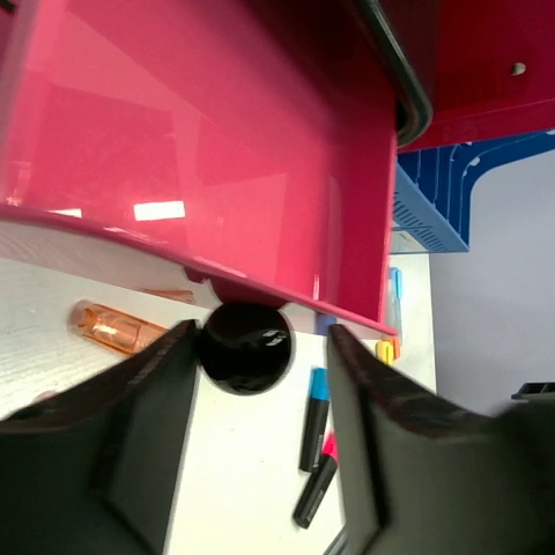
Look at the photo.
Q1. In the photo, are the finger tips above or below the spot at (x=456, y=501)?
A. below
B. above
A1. B

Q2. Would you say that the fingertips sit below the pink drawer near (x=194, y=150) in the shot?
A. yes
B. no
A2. A

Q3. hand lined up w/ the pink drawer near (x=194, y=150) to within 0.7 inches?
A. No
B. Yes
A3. A

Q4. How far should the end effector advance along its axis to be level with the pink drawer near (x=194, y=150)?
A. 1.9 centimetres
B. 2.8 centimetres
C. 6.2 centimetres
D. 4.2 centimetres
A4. C

